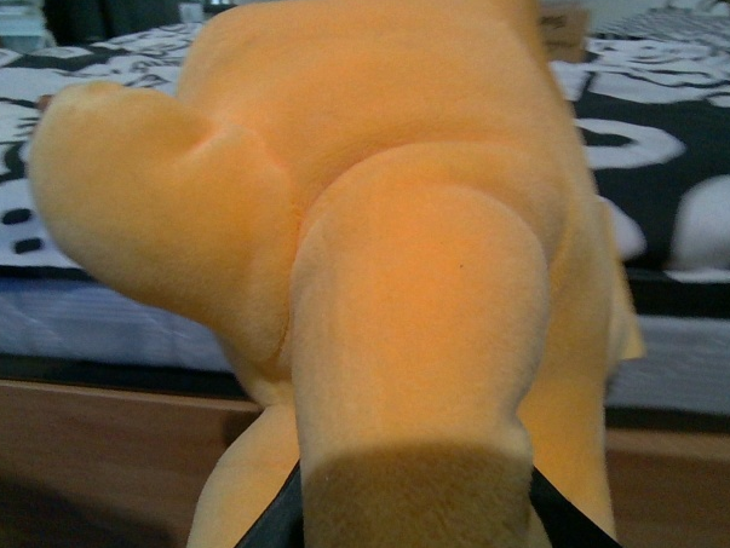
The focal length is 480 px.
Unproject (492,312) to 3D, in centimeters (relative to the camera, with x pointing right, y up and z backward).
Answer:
(1.6, -0.5, -6.2)

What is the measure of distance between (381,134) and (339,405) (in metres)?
0.05

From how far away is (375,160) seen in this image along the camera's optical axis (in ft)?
0.26

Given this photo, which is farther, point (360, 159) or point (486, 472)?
point (360, 159)

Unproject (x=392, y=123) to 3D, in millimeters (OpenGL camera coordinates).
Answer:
(5, 27, -89)

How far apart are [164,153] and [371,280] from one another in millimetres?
45

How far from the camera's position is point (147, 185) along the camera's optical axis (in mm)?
80

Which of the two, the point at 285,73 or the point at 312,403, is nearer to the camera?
the point at 312,403

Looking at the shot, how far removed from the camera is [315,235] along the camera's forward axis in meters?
0.07

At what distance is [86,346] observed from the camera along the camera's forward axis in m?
0.27

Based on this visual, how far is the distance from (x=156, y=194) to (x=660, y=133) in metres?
0.32

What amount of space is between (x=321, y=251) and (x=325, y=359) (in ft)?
0.05

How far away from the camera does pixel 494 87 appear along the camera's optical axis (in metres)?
0.10

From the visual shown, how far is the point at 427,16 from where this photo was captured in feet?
0.36

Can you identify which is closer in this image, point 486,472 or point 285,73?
point 486,472

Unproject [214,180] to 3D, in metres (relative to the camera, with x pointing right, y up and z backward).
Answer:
(-0.026, 0.016, -0.083)

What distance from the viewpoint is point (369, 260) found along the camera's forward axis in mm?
65

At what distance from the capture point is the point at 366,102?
0.297 feet

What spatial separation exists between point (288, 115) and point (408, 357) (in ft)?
0.18

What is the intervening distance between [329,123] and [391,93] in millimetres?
13

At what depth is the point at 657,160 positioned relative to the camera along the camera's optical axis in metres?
0.26
